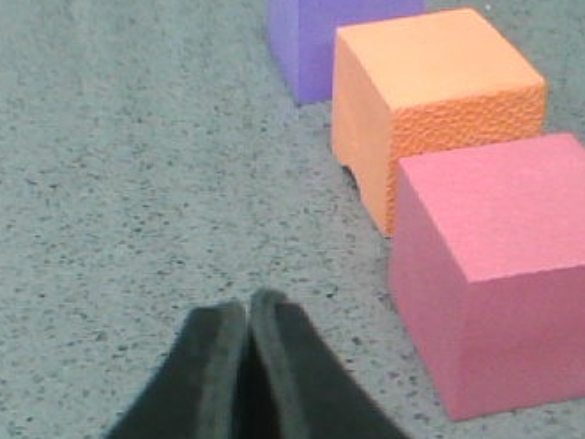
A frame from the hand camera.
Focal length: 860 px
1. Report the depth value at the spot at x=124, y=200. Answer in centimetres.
Roughly 35.5 cm.
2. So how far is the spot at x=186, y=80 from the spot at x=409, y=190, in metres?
About 0.190 m, straight-line.
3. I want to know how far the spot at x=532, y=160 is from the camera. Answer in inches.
10.9 in.
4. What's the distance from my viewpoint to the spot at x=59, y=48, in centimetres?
Close to 45.7 cm.
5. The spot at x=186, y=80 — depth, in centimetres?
I'd estimate 42.9 cm.
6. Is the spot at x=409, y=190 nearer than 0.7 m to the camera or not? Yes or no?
yes
